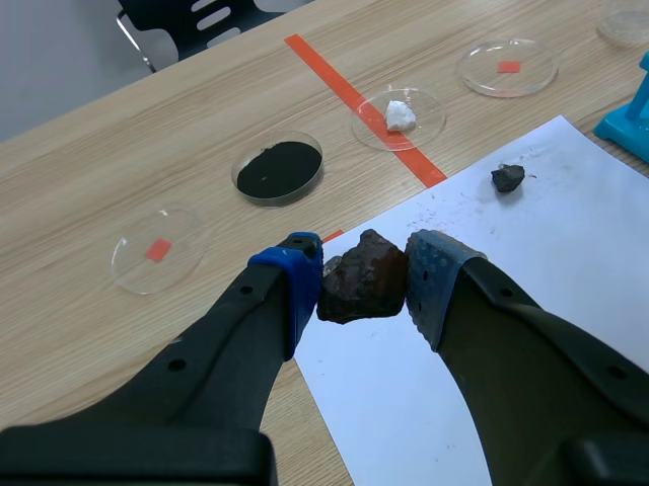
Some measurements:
Depth reading at the dark brown mineral at (363, 288)? Reply in plain English.

13.7 centimetres, roughly.

How broad is the dark brown mineral at (363, 288)? Reply in plain English.

Approximately 2.7 centimetres.

Let me know the depth of the white paper sheet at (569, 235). Reply in plain English.

About 28.9 centimetres.

